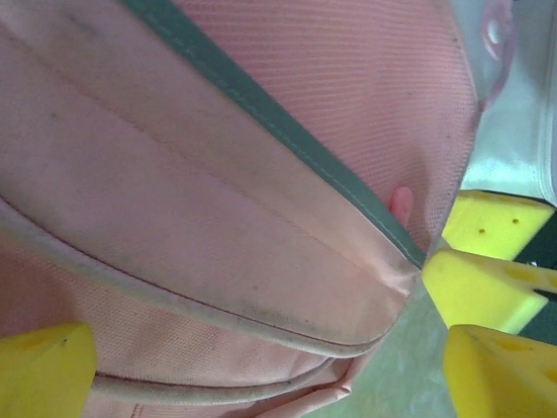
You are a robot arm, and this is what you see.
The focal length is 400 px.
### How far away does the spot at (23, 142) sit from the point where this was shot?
Approximately 2.9 in.

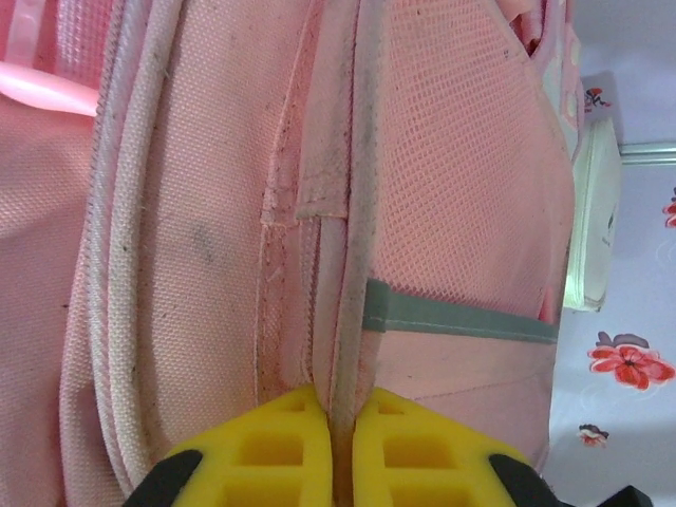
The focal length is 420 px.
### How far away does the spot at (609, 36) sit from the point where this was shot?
Approximately 19.3 in.

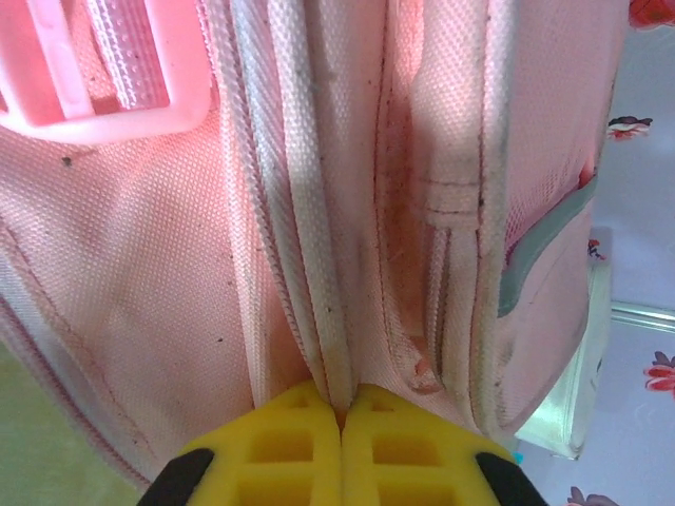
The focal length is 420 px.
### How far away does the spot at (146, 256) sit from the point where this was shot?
Approximately 3.3 in.

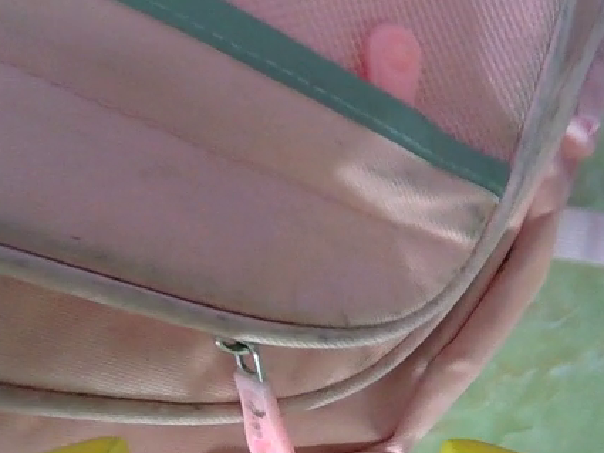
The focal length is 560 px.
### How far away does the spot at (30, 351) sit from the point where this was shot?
Approximately 4.3 in.

